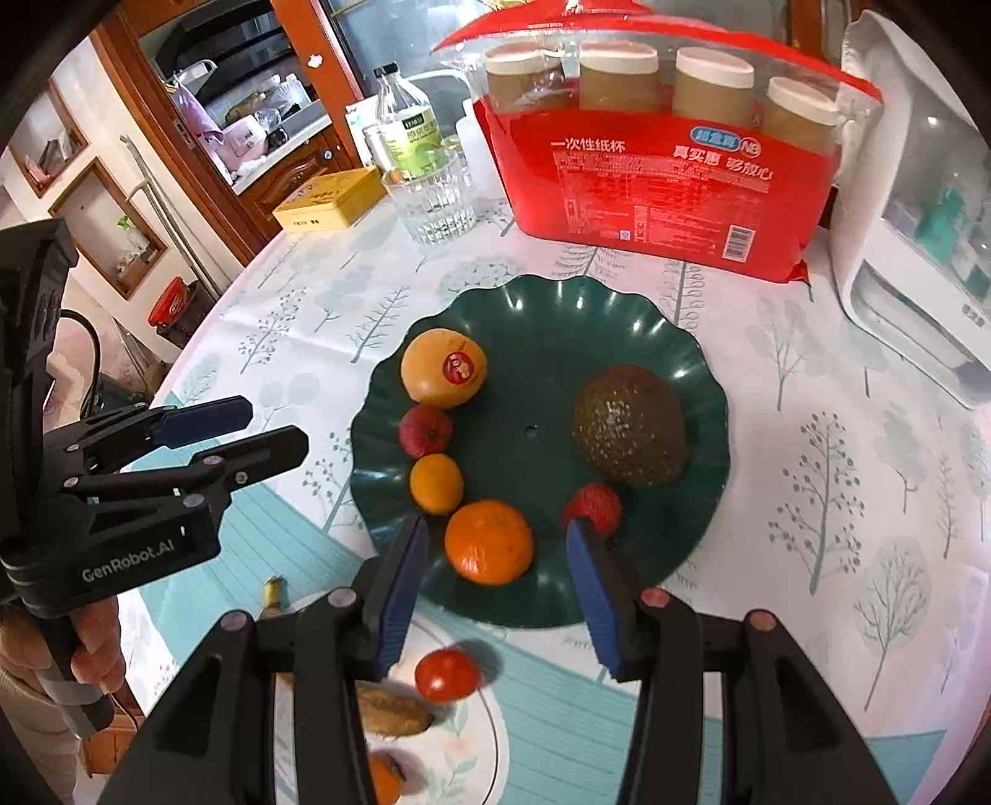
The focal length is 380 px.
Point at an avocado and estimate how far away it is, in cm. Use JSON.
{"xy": [628, 425], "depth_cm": 17.8}
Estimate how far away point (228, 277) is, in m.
1.180
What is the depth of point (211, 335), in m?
0.425
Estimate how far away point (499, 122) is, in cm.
21.9
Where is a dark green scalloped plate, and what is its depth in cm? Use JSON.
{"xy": [674, 558], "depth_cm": 17.1}
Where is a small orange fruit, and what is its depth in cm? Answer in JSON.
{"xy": [436, 483], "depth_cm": 21.5}
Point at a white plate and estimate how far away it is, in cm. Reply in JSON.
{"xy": [471, 744], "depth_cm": 16.5}
